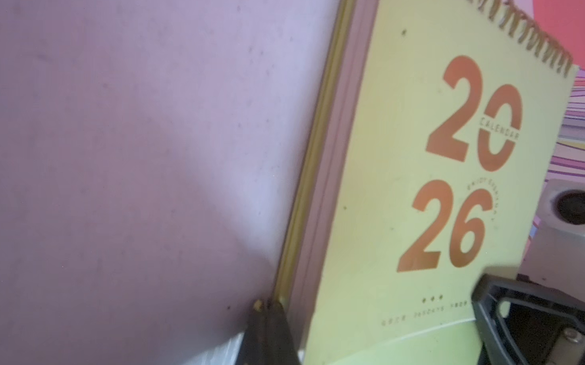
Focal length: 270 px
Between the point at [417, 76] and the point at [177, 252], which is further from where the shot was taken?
the point at [417, 76]

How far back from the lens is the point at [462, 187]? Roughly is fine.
~0.13 m

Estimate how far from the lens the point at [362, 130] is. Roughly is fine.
~0.09 m

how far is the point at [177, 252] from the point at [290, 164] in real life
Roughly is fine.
~0.04 m

